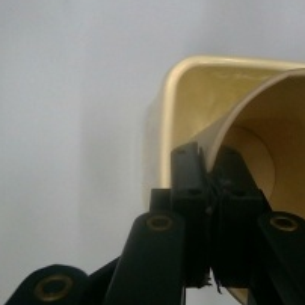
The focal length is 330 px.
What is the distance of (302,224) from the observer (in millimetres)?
72

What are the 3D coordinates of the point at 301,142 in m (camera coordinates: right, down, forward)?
(0.079, -0.005, 0.169)

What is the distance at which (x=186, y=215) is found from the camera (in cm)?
8.1

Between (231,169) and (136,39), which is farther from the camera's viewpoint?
(136,39)

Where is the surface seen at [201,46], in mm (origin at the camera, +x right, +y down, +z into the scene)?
(59, -126, 388)

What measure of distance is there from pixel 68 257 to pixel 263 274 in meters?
0.32

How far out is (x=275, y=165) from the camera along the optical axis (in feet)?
0.65

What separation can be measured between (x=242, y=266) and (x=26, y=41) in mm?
347

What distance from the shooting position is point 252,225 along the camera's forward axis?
0.08 meters

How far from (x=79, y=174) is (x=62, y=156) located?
26 mm

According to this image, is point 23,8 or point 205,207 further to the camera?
point 23,8

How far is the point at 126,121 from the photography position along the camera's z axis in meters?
0.37

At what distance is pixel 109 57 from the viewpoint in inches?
14.54

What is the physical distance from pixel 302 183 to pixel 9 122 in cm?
29.4

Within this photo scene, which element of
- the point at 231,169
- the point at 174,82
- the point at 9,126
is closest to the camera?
the point at 231,169

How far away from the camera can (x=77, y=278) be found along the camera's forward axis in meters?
0.06

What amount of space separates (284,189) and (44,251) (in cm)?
26.8

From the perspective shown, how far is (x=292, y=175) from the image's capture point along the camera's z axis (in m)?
0.18

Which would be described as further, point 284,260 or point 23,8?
point 23,8

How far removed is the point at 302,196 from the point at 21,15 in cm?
33.0

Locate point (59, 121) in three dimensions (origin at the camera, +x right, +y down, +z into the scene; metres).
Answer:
(-0.099, -0.033, 0.359)

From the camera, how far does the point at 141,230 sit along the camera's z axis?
0.07 meters

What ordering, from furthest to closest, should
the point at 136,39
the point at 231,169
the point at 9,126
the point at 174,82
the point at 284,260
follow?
the point at 136,39 → the point at 9,126 → the point at 174,82 → the point at 231,169 → the point at 284,260
